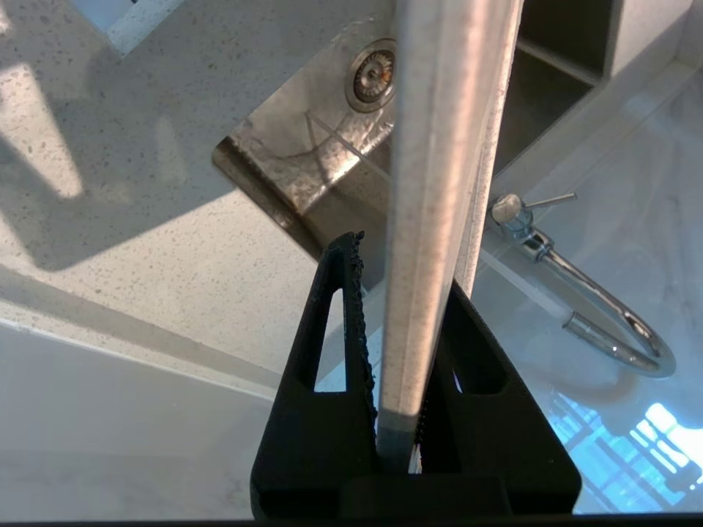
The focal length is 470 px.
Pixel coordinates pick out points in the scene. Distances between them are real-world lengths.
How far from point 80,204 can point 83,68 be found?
0.10 m

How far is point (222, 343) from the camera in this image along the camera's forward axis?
1.805ft

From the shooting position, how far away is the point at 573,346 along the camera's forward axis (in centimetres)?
68.4

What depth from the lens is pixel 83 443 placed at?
302 mm

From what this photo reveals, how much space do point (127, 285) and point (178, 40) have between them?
0.703ft

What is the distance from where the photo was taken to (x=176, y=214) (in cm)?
39.1

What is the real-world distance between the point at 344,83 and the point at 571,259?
427 millimetres

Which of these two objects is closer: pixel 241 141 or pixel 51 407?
pixel 51 407

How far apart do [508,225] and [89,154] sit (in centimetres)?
55.6

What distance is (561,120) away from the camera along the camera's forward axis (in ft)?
2.39

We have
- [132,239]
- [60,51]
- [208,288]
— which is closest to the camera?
[60,51]

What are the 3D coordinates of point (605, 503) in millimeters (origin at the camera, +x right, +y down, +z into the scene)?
(324, 307, 605)

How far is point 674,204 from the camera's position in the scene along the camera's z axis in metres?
0.69

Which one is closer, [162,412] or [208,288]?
[162,412]

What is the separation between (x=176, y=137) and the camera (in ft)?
1.13

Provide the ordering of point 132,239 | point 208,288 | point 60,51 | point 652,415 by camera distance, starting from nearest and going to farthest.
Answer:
point 60,51 < point 132,239 < point 208,288 < point 652,415

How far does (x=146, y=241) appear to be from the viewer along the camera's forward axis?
39.0cm

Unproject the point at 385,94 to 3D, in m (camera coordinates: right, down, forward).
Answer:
(0.053, -0.272, 0.757)

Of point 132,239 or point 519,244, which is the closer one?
point 132,239

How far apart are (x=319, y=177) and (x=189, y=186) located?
41.8cm

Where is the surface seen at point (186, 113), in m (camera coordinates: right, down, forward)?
(-0.120, -0.109, 0.337)

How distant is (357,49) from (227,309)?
1.343 ft

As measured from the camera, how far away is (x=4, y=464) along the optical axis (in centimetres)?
24.3
